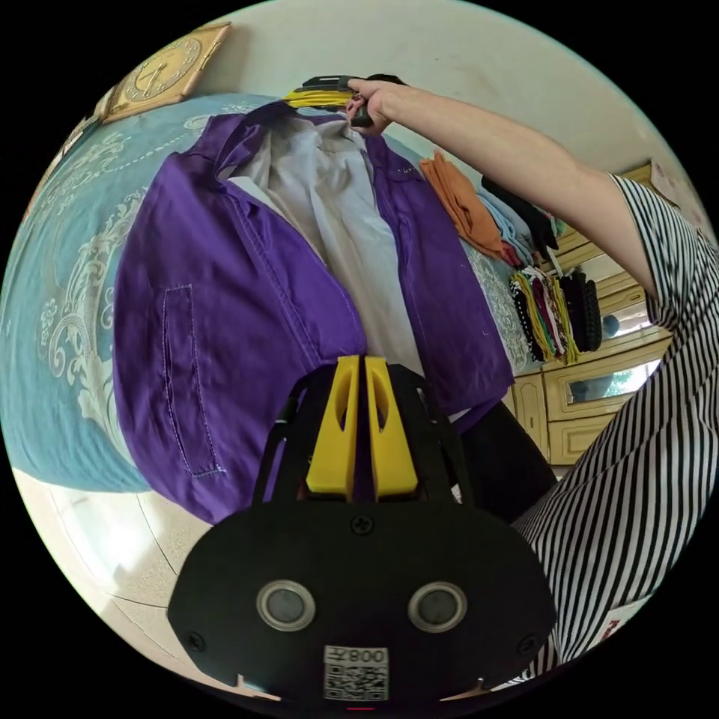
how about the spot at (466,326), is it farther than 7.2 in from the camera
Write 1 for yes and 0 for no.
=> 1
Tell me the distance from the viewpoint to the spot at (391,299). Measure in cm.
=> 30.5 cm.
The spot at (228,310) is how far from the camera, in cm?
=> 17.5 cm.
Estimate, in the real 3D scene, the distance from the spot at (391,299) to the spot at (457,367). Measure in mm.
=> 162 mm.
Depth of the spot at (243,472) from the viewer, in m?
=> 0.155 m.
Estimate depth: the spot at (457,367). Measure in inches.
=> 13.4 in.
